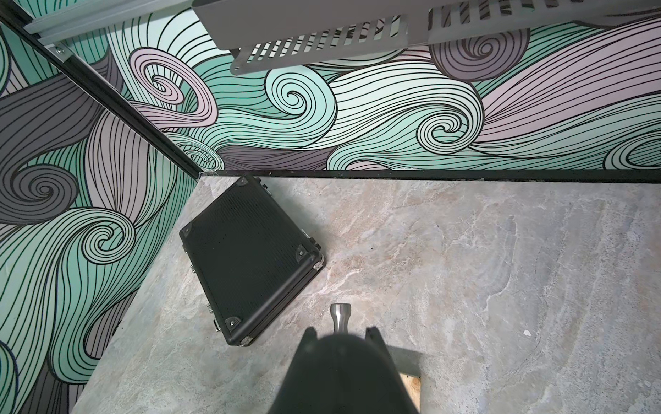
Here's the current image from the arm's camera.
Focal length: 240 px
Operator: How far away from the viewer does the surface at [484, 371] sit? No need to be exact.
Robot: 33cm
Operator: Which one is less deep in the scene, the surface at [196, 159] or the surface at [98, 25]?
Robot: the surface at [98, 25]
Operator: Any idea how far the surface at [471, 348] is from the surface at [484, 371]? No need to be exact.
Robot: 3cm
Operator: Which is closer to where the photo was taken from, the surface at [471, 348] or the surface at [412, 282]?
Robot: the surface at [471, 348]
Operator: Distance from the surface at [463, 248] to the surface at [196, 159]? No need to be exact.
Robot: 76cm
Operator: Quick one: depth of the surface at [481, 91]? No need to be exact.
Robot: 38cm
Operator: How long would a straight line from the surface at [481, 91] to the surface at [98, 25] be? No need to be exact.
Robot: 64cm
